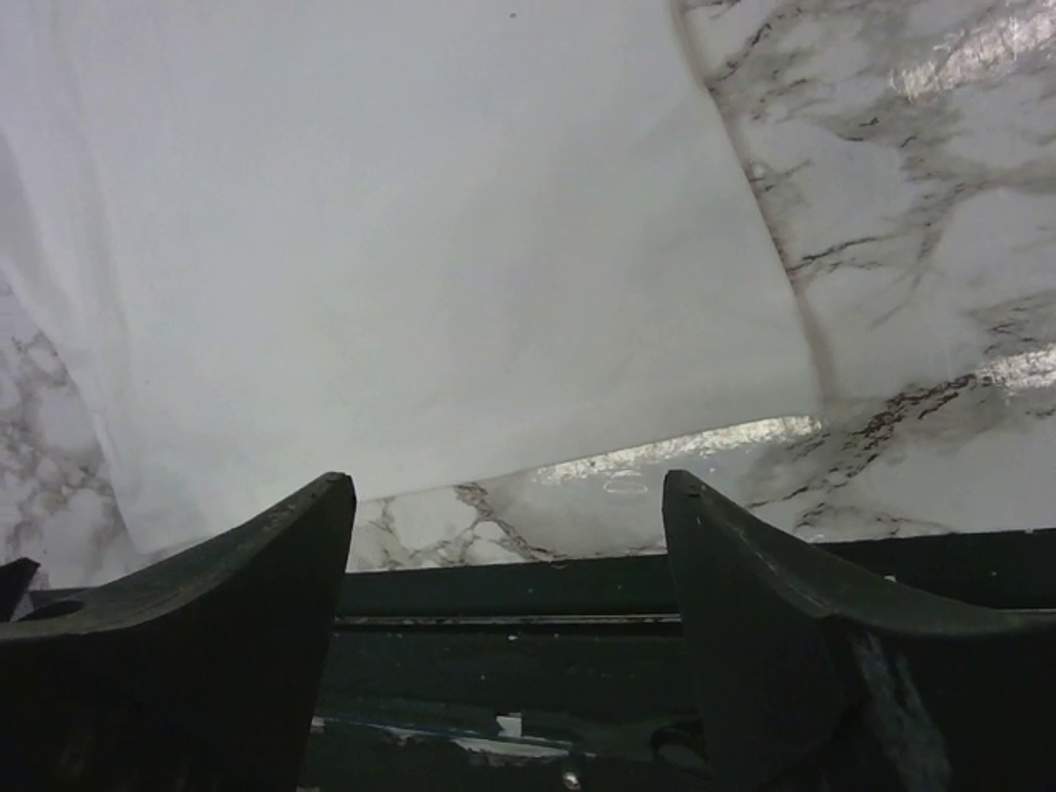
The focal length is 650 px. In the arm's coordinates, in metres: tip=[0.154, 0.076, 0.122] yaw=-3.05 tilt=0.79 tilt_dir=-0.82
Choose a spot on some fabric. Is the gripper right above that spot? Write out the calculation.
Fabric: pixel (398, 243)
Going straight down, the gripper lands at: (674, 382)
Offset right in the picture: about -0.128 m
Offset up in the picture: about 0.049 m
Picture right, in the arm's axes = (cos(yaw), sin(yaw)) = (cos(-3.05), sin(-3.05)) = (-0.996, -0.091)
Picture up, in the arm's axes = (-sin(yaw), cos(yaw)) = (0.091, -0.996)
Move = offset right * picture right + offset up * picture up = -0.128 * (-0.996, -0.091) + 0.049 * (0.091, -0.996) = (0.132, -0.037) m
New position = tip + move = (0.154, 0.076) + (0.132, -0.037) = (0.286, 0.039) m
Distance to move = sqrt(0.132^2 + (-0.037)^2) = 0.137 m
Lined up (within 0.02 m)? 0.137 >= 0.02, so no
